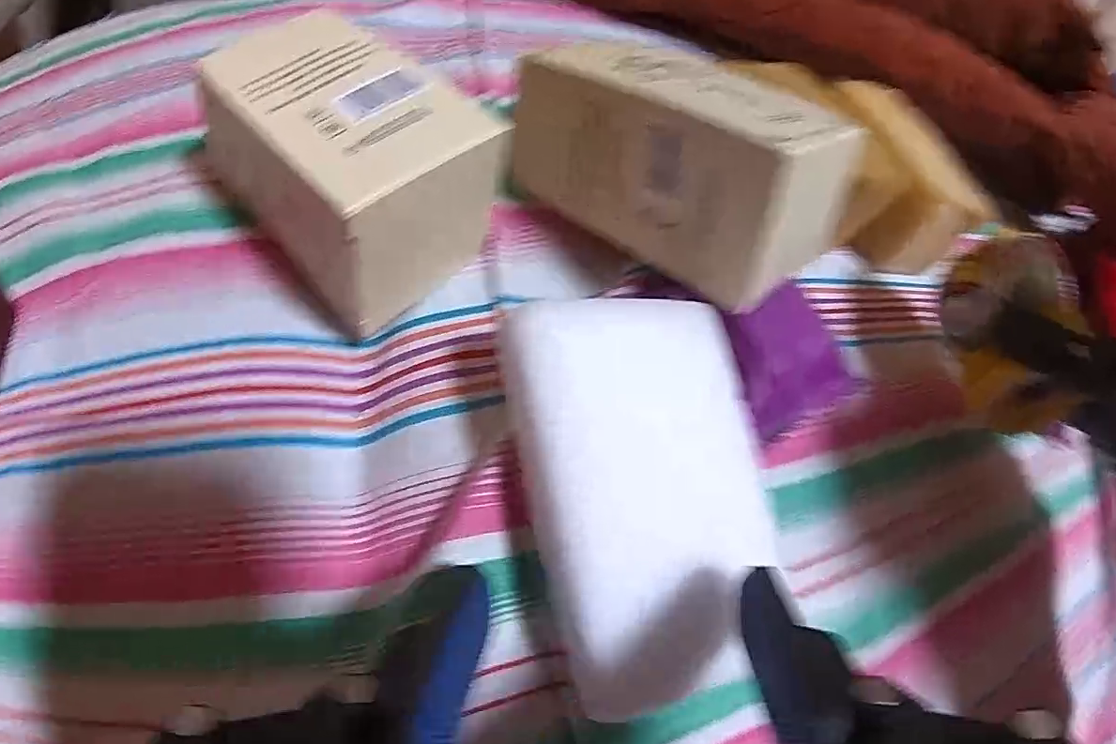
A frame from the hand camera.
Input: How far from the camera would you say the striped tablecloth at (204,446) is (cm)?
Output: Maybe 13 centimetres.
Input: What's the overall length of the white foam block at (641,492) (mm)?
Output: 96 millimetres, roughly.
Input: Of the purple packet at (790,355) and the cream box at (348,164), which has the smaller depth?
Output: The closer one is the cream box.
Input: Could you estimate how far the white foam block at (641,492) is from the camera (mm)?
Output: 125 millimetres, roughly.
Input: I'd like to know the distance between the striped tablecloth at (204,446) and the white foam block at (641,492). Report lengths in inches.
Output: ~5 inches
